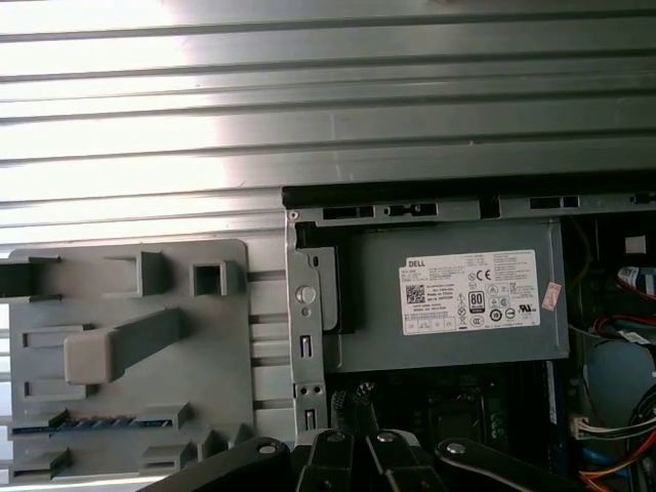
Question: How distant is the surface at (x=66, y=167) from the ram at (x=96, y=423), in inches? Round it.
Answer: 9 in

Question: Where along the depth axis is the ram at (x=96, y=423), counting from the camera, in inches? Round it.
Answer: 14 in

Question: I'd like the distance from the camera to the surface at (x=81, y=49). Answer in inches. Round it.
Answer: 15 in

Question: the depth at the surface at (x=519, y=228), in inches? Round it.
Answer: 9 in

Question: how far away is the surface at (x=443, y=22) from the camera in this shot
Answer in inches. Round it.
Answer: 15 in

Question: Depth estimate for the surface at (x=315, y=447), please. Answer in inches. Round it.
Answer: 4 in

